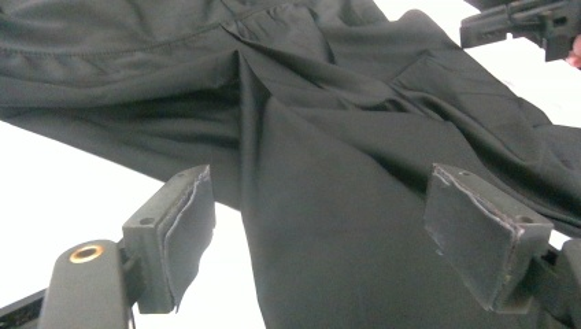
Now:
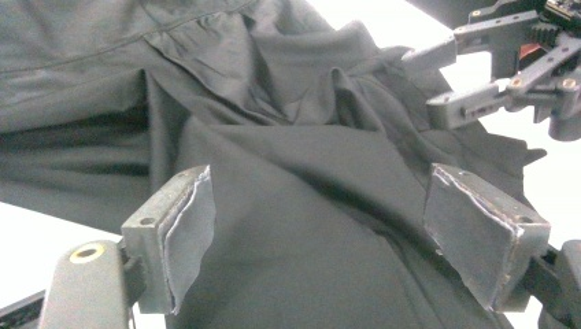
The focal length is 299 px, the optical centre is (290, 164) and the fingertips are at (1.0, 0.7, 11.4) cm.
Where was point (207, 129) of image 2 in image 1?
[287, 110]
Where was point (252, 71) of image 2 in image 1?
[321, 59]
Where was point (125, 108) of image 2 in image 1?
[217, 86]
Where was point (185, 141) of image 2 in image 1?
[268, 120]
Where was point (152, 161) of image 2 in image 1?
[242, 134]
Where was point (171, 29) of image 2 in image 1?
[245, 18]
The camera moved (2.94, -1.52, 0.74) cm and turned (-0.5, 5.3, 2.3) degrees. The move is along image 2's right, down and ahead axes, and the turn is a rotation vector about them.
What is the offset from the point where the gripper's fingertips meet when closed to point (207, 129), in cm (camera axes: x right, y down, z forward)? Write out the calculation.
Same point in image 1: (287, 110)
Lens distortion: small
With the camera's turn undone = (287, 110) rotated by (0.5, -5.3, -2.3) degrees = (257, 108)
Disparity in x = 257 - 207 = 50 px
Pixels from centre = 257 - 290 = -33 px
Depth = (focal length * move right - pixels from centre * move ahead) / disparity = (299 * 2.94 - (-33) * 0.74) / 50 = (879.06 - (-24.42)) / 50 = 903.48 / 50 = 18.1 cm
Right of the camera = (x - centre x) * depth / focal length = (207 - 290) * 18.1 / 299 = -5.0 cm
Down from the camera = (y - centre y) * depth / focal length = (129 - 164) * 18.1 / 299 = -2.1 cm
Offset = (right, down, depth) - fingertips = (-5.0, -2.1, 18.1) - (1.0, 0.7, 11.4) = (-6.0, -2.8, 6.7) cm
Between the fingers? no
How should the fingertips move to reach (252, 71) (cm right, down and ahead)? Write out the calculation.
Same point in image 1: (321, 59)
Lens distortion: small
With the camera's turn undone = (321, 59) rotated by (0.5, -5.3, -2.3) degrees = (289, 56)
Disparity in x = 289 - 252 = 37 px
Pixels from centre = 289 - 290 = -1 px
Depth = (focal length * move right - pixels from centre * move ahead) / disparity = (299 * 2.94 - (-1) * 0.74) / 37 = (879.06 - (-0.74)) / 37 = 879.8 / 37 = 23.8 cm
Right of the camera = (x - centre x) * depth / focal length = (252 - 290) * 23.8 / 299 = -3.0 cm
Down from the camera = (y - centre y) * depth / focal length = (71 - 164) * 23.8 / 299 = -7.4 cm
Offset = (right, down, depth) - fingertips = (-3.0, -7.4, 23.8) - (1.0, 0.7, 11.4) = (-4.0, -8.1, 12.4) cm
Between the fingers? no
